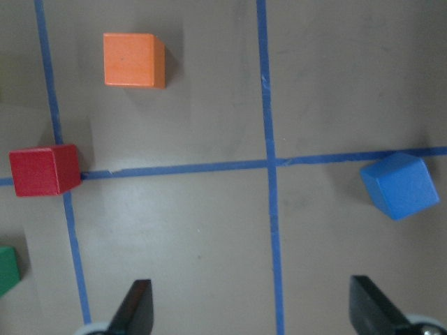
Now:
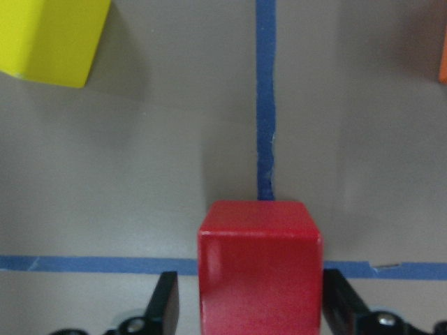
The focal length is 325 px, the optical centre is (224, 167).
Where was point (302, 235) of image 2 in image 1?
[47, 150]
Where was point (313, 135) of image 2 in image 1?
[75, 114]
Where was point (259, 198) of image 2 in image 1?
[56, 144]
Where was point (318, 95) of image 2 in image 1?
[74, 96]
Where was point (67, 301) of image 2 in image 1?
out of view
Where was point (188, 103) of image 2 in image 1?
[19, 103]
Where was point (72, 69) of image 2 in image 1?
out of view
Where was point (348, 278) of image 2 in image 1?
[101, 178]
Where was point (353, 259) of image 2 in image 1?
[102, 170]
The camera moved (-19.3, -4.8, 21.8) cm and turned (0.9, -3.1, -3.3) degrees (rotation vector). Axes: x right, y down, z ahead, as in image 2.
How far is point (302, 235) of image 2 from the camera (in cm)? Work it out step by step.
In image 1: (47, 150)
Lens distortion: small
Corrected for the turn = (47, 150) rotated by (-0.9, 3.1, 3.3) degrees = (70, 146)
Parallax in x = 70 − 302 = -232 px
Pixels from centre = 70 − 224 = -154 px
Depth = (focal length × move right − pixels from centre × move ahead) ÷ parallax = (325 × (-19.3) − (-154) × 21.8) ÷ (-232) = (-6272.5 − (-3357.2)) ÷ (-232) = -2915.3 ÷ (-232) = 12.6 cm
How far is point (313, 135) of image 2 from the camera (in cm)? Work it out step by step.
In image 1: (75, 114)
Lens distortion: small
Corrected for the turn = (75, 114) rotated by (-0.9, 3.1, 3.3) degrees = (99, 113)
Parallax in x = 99 − 313 = -214 px
Pixels from centre = 99 − 224 = -125 px
Depth = (focal length × move right − pixels from centre × move ahead) ÷ parallax = (325 × (-19.3) − (-125) × 21.8) ÷ (-214) = (-6272.5 − (-2725)) ÷ (-214) = -3547.5 ÷ (-214) = 16.6 cm
